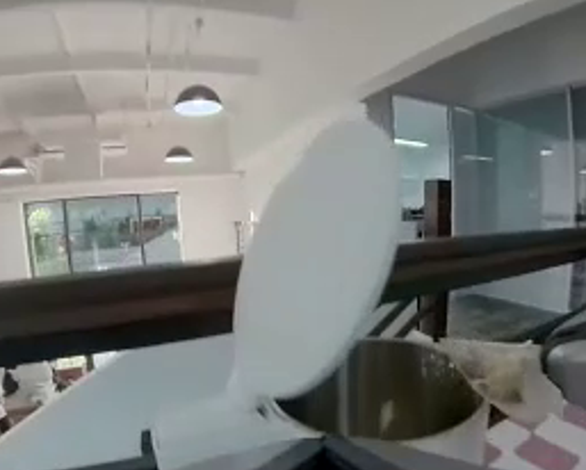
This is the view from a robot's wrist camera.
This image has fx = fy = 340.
1. Camera-to-point at (575, 158) range? Give it in m.
I'd estimate 2.93 m.
2. How far back is the point at (213, 37) relative to the point at (103, 14), as seen by the camera? Give it in m.
Looks like 0.87 m.
3. Depth to the point at (500, 320), please. Give it in m.
Somewhere near 3.13 m.
4. Find the depth of the point at (413, 90). Give it in m.
3.63 m.
5. Depth check: which is nearer the camera, the point at (110, 10) or the point at (279, 94)?
The point at (110, 10) is closest.
6. What is the distance between the point at (279, 94) and the point at (500, 320), measured point to point? Give it in m.
Around 4.00 m.
